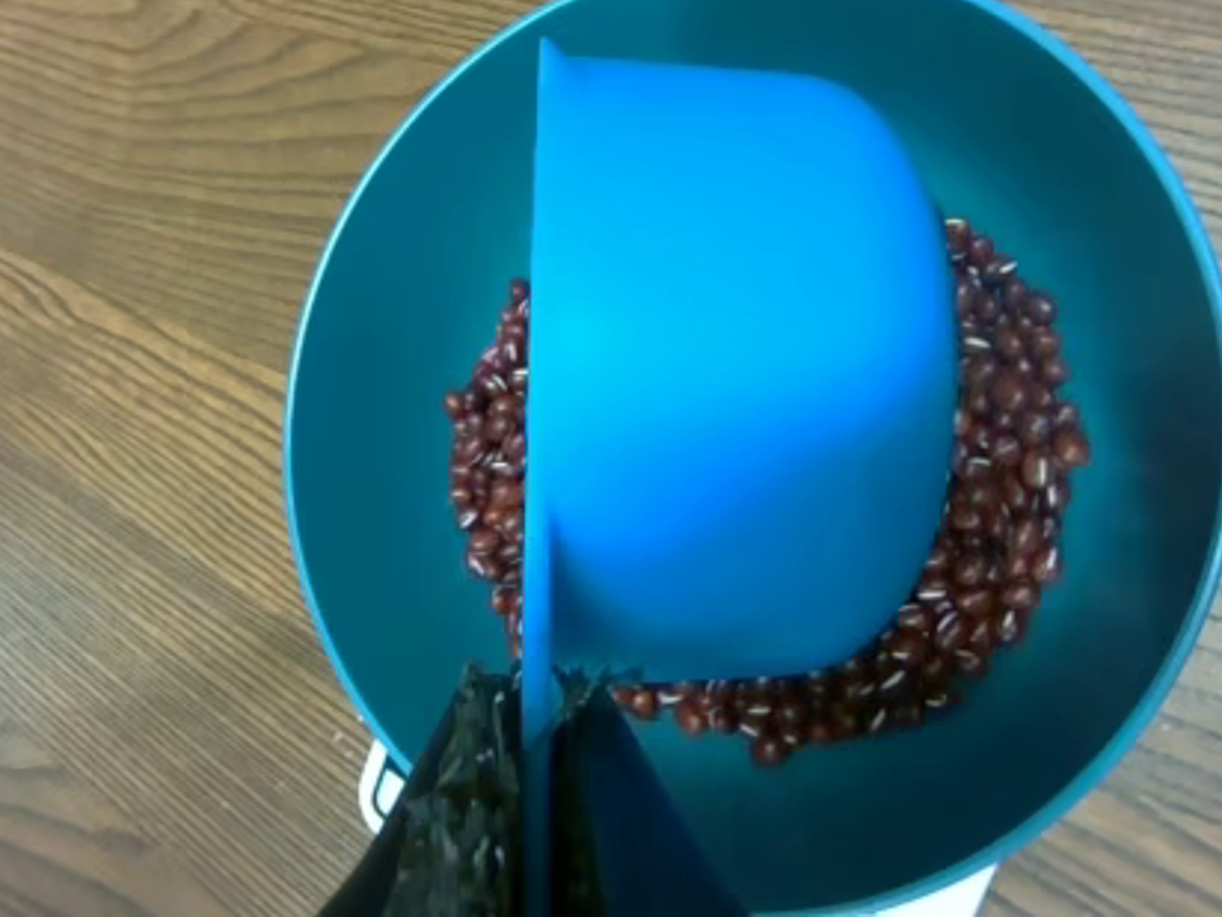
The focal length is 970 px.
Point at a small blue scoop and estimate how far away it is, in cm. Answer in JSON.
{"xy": [740, 348], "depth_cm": 9.6}
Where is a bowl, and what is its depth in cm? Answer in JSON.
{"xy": [840, 832], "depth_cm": 16.5}
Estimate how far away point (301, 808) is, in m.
0.30
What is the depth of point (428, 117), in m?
0.20
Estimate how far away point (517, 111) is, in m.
0.21
